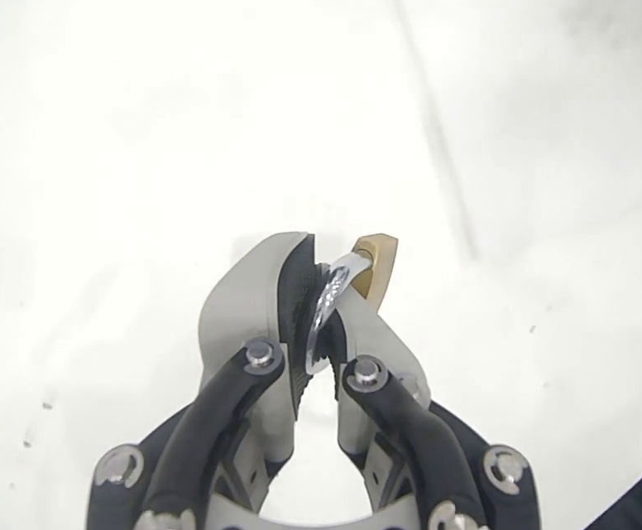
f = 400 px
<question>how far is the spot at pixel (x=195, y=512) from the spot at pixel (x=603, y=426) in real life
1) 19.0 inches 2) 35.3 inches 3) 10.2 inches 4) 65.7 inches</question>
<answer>3) 10.2 inches</answer>
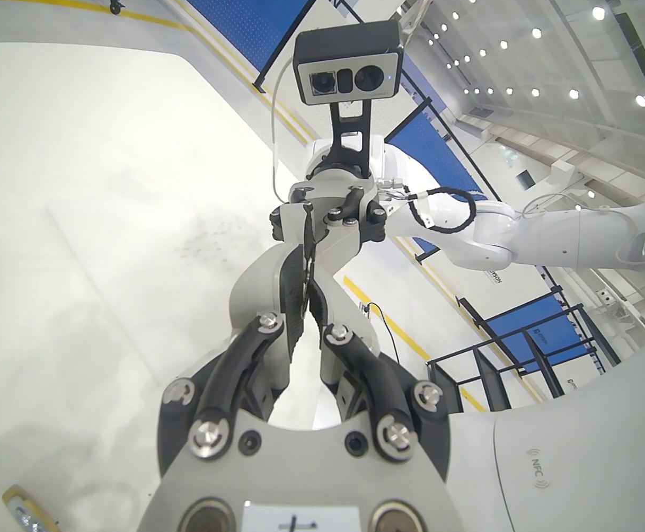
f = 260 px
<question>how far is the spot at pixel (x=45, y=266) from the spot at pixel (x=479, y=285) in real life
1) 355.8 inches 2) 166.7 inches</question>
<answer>2) 166.7 inches</answer>
